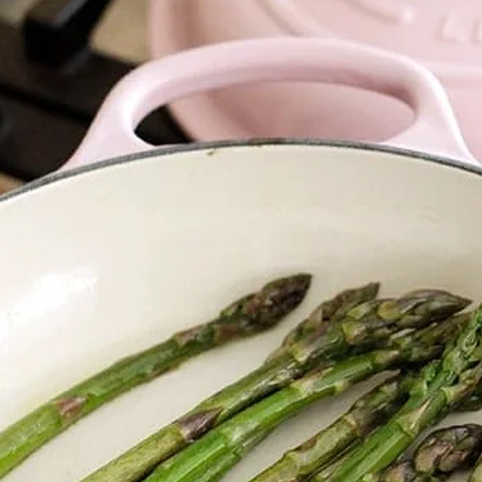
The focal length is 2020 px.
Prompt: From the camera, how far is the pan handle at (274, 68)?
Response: about 571 mm

